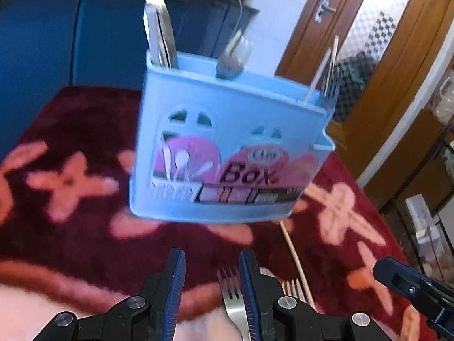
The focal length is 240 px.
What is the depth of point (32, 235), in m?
0.165
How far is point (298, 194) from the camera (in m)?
0.265
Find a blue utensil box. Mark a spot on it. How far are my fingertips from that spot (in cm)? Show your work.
Where the fingertips would meet: at (214, 256), depth: about 13.1 cm
Blue utensil box: at (233, 151), depth: about 18.9 cm
Ahead = object depth - fingertip depth = 18.9 - 13.1 = 5.8 cm
Right of the fingertips: about 1.5 cm
Down from the fingertips: about -6.7 cm
Straight-line distance = sqrt(ahead^2 + right^2 + down^2) = sqrt(5.8^2 + 1.5^2 + (-6.7)^2) = 9.0 cm
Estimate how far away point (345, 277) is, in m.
0.235
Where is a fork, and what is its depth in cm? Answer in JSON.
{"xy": [229, 276], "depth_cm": 20.1}
